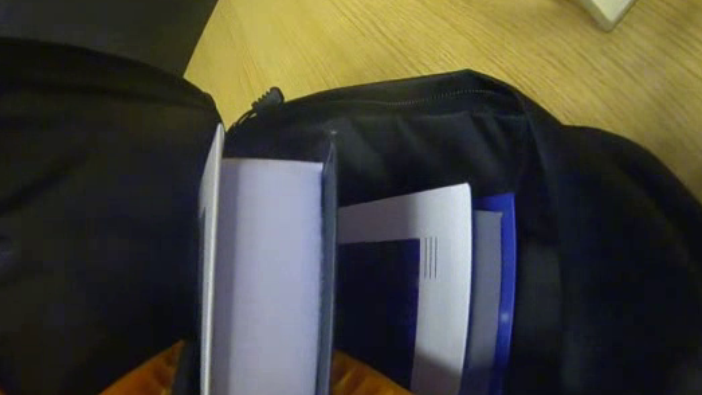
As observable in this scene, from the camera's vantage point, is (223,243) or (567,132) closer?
(223,243)

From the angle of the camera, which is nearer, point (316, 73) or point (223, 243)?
point (223, 243)

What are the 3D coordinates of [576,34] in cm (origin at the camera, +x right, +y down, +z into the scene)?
(10.5, -7.8, 16.0)

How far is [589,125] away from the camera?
0.157 m

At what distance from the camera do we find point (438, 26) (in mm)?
225

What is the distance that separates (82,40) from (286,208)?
1.792ft

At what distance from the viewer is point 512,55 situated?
0.188 meters

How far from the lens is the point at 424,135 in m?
0.192

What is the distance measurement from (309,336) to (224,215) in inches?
1.68

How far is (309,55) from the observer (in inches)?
12.93

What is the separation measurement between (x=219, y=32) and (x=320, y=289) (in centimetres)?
50.2

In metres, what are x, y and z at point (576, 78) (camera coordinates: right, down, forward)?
(0.101, -0.056, 0.162)

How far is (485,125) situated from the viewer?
17.6 centimetres

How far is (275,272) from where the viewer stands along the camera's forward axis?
109 millimetres

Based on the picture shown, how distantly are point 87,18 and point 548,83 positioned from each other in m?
0.545

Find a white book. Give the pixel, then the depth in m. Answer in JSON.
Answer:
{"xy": [255, 306], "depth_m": 0.105}

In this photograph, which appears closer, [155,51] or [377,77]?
[377,77]

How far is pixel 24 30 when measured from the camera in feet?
1.318
